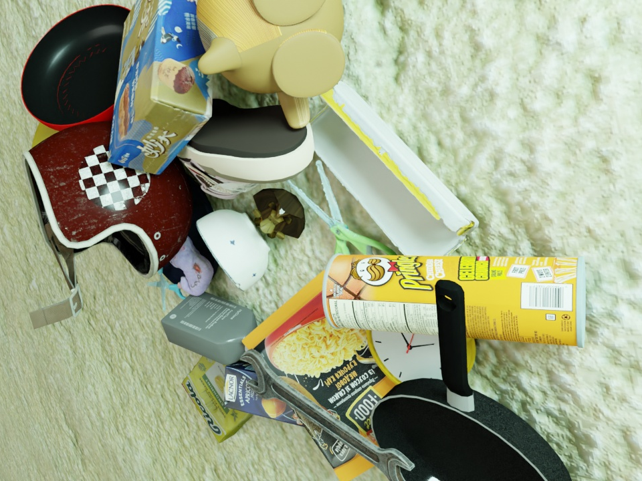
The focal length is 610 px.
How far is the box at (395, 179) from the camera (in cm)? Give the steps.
Edges: (322, 97), (461, 243)
Actual span parallel to the image plane: about 19.9 cm
Span in pixels = sqrt((461 - 322)^2 + (243 - 97)^2) = 202 px
Distance = focal length * actual span / span in pixels = 610 * 19.9 / 202 = 60.1 cm
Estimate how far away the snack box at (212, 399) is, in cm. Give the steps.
Edges: (195, 364), (237, 430)
Actual span parallel to the image plane: about 12.3 cm
Span in pixels = sqrt((237 - 195)^2 + (430 - 364)^2) = 78 px
Distance = focal length * actual span / span in pixels = 610 * 12.3 / 78 = 96.2 cm
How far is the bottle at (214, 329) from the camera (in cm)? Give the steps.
Edges: (165, 315), (245, 350)
Actual span parallel to the image plane: about 12.6 cm
Span in pixels = sqrt((245 - 165)^2 + (350 - 315)^2) = 87 px
Distance = focal length * actual span / span in pixels = 610 * 12.6 / 87 = 88.3 cm
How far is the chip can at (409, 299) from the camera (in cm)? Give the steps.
Edges: (323, 294), (584, 303)
Actual span parallel to the image plane: about 23.7 cm
Span in pixels = sqrt((584 - 323)^2 + (303 - 294)^2) = 261 px
Distance = focal length * actual span / span in pixels = 610 * 23.7 / 261 = 55.4 cm
